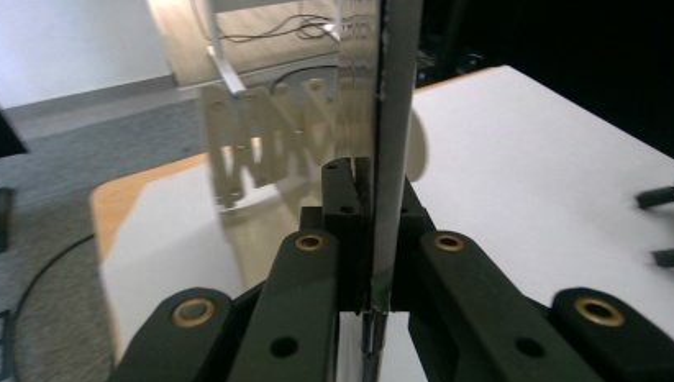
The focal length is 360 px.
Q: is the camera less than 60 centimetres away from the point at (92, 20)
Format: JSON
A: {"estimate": false}
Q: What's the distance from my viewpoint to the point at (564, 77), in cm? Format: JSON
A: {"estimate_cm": 127.9}
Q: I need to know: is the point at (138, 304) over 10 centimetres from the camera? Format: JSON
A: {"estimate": true}
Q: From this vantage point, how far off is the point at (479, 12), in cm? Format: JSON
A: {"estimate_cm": 155.8}
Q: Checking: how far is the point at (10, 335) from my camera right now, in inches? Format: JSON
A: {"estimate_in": 37.4}
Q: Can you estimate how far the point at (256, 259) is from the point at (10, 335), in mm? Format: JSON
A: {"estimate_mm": 1016}
